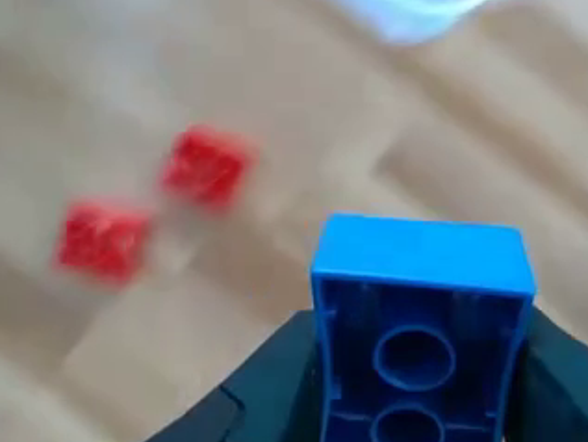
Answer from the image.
**What is the Euclidean distance between the oblong blue studded brick at (x=418, y=366) and pixel (x=486, y=411) (inches)?**
0.5 inches.

**What is the Euclidean distance between pixel (x=397, y=350) and pixel (x=236, y=58) (inches)?**
8.9 inches.

**What is the Euclidean distance between pixel (x=136, y=166) and pixel (x=123, y=266) (inches)?**
1.9 inches.

**What is the Euclidean distance between pixel (x=516, y=119) and pixel (x=76, y=294) (inches)?**
8.9 inches.

